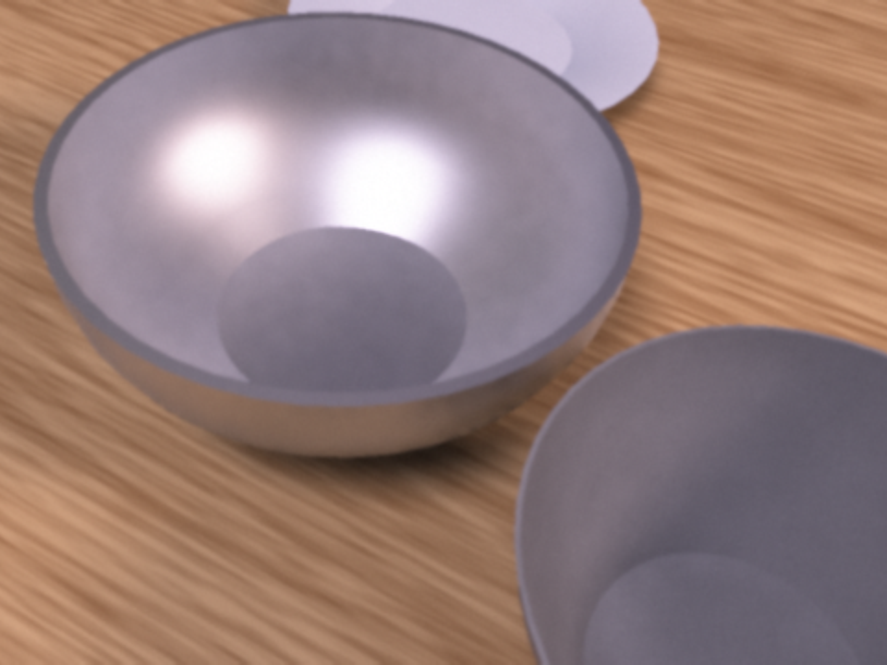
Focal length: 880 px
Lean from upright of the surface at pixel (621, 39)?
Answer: ~78 degrees
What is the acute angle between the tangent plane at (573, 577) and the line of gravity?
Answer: ~26 degrees
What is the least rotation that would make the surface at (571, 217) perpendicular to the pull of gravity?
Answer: ~62 degrees
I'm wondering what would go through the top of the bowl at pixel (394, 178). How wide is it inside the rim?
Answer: ~15.3 cm
